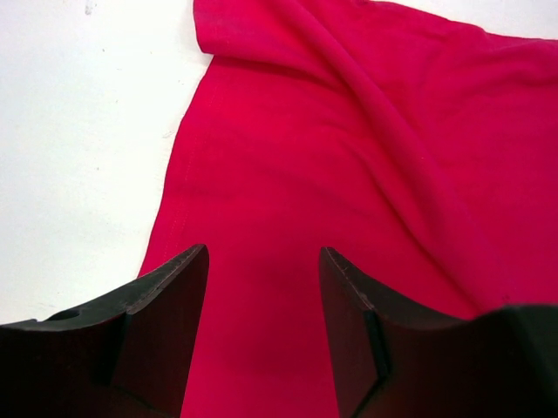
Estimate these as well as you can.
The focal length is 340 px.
does the gripper need to shift right to line up with the red cloth at x=384, y=132
A: Yes
B: No
Answer:
A
How far forward along the gripper's axis does the red cloth at x=384, y=132 sit relative to the gripper's fingertips?
A: 3.9 inches
B: 2.0 inches
Answer:
A
